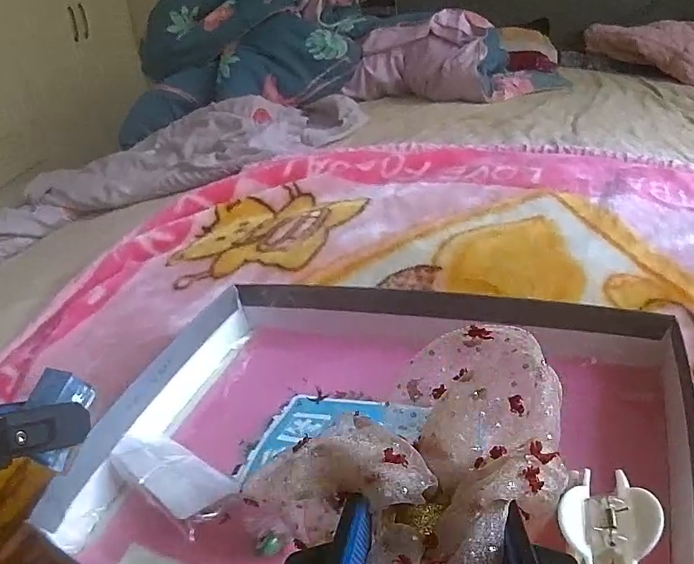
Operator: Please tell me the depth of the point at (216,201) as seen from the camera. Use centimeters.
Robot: 64.9 centimeters.
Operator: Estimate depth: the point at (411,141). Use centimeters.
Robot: 84.7 centimeters.
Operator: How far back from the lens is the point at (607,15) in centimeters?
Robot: 148.0 centimeters.
